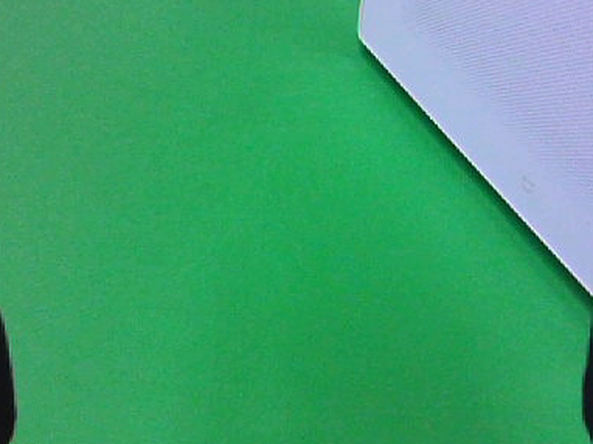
The surface at column 308, row 154 is at a depth of 0.48 m.
From the lens, the surface at column 550, row 303 is about 0.42 m away.
The surface at column 222, row 151 appears at a camera distance of 0.48 m.
